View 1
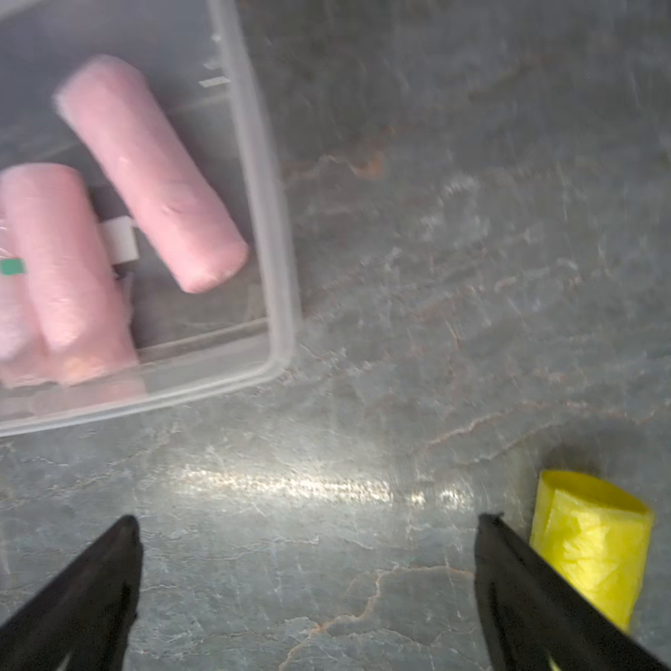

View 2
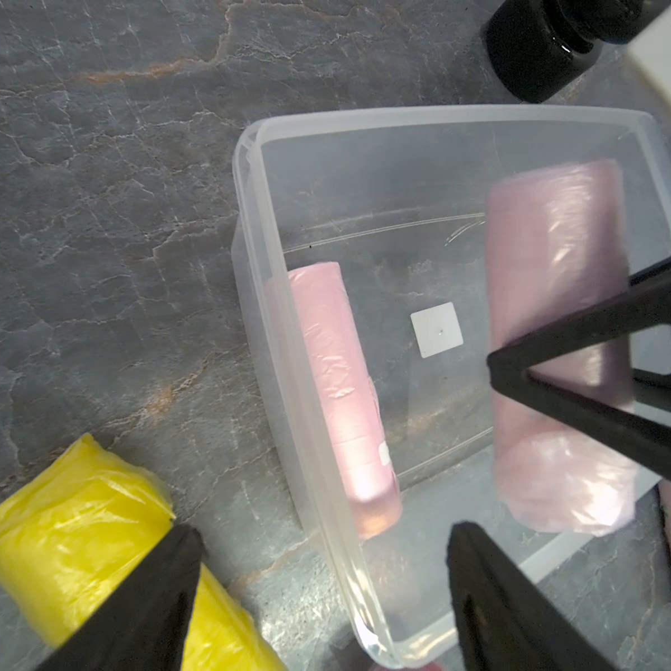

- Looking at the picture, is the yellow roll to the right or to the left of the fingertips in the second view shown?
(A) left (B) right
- (A) left
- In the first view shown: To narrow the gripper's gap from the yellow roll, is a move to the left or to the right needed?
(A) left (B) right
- (B) right
